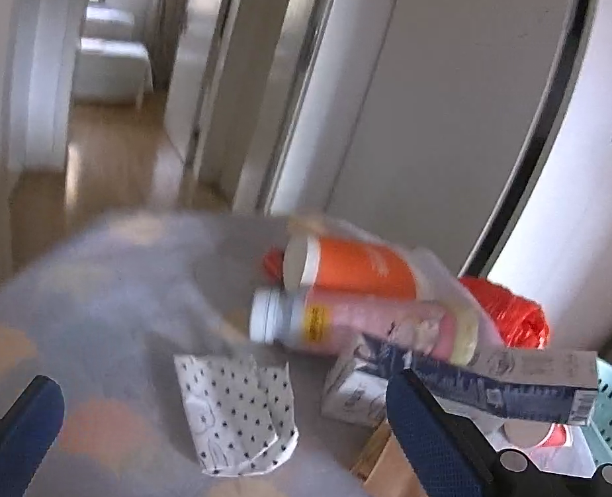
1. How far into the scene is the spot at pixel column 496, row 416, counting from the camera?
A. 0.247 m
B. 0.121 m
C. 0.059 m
A. 0.247 m
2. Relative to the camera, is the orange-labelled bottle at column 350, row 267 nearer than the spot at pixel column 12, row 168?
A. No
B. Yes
B. Yes
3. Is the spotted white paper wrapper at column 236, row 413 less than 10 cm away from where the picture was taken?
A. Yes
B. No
B. No
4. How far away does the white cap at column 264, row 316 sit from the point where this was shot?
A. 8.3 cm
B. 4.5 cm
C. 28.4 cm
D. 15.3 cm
C. 28.4 cm
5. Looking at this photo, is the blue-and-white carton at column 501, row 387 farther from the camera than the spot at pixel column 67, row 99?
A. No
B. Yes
A. No
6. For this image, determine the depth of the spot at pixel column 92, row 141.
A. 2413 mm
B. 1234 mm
A. 2413 mm
